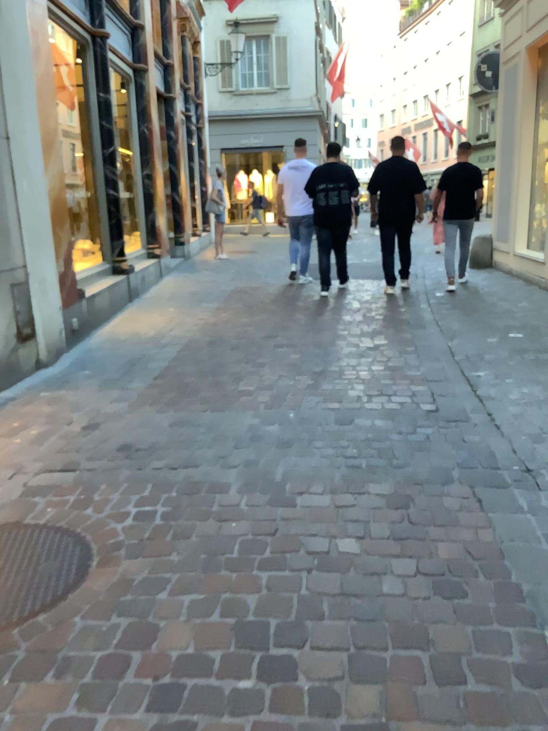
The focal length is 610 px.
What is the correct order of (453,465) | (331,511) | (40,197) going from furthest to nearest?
(40,197)
(453,465)
(331,511)

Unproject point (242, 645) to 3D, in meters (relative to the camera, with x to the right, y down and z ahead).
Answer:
(-0.08, 0.80, 1.70)

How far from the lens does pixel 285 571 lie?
203 centimetres

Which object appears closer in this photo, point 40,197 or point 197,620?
point 197,620

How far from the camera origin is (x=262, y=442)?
3123 millimetres

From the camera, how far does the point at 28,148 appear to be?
4316 millimetres

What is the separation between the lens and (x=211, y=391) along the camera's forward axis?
396 centimetres

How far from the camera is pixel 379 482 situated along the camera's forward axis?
264 centimetres

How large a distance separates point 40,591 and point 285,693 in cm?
95

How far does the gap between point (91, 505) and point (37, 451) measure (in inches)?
30.3

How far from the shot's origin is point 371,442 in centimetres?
307

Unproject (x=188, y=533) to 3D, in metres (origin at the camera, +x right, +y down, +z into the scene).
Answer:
(-0.32, 0.66, 2.30)

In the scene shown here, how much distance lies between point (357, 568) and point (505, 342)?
3.22 m

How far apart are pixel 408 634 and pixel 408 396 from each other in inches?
82.7

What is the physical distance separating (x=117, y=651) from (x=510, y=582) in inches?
48.0

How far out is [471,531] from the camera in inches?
88.3

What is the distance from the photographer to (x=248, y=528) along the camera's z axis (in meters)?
2.31

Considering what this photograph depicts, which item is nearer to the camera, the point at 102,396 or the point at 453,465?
the point at 453,465

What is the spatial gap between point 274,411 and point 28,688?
213cm

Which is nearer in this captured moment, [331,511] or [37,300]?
[331,511]

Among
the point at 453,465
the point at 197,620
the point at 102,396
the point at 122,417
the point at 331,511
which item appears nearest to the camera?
the point at 197,620

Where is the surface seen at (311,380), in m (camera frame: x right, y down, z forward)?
(0.26, 0.15, 4.11)

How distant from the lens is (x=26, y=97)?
168 inches
